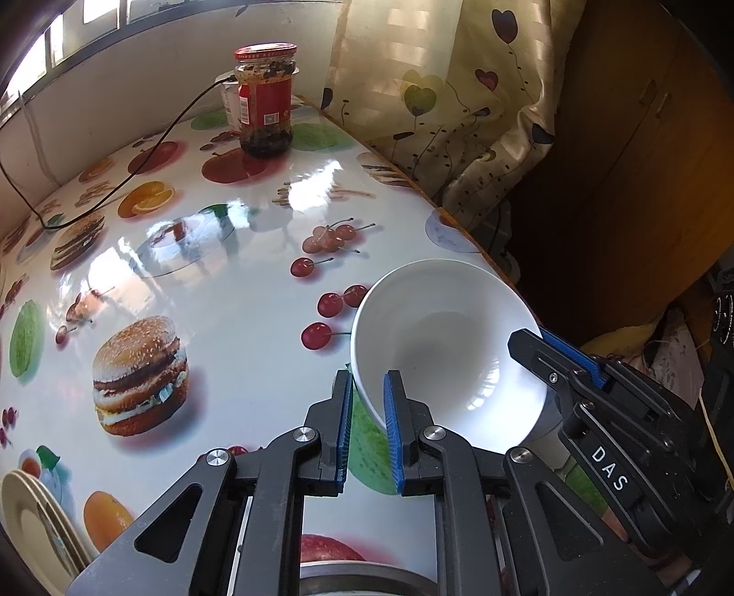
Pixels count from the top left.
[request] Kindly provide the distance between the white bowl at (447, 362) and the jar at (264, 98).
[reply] 0.297 metres
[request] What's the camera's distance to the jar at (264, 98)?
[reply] 0.218 metres
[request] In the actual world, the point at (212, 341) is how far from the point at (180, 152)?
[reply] 0.295 metres
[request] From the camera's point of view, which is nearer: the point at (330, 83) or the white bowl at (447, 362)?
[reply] the white bowl at (447, 362)
